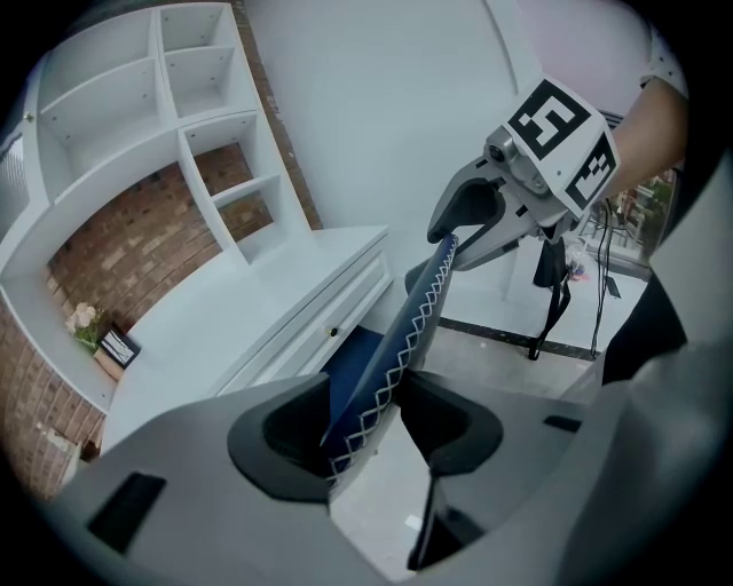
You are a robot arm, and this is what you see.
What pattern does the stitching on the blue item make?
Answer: The pale stitching makes a crisscross zigzag pattern along its edge.
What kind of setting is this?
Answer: It is an indoor room with white built-in shelves and a white counter with drawers.
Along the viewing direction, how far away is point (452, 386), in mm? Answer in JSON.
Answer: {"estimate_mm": 75}
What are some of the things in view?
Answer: Grippers, blue item, white shelves, drawers, flowers, a frame
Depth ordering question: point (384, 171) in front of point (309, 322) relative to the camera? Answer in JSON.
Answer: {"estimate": false}
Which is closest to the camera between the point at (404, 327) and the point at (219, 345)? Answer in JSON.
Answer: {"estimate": "point at (404, 327)"}
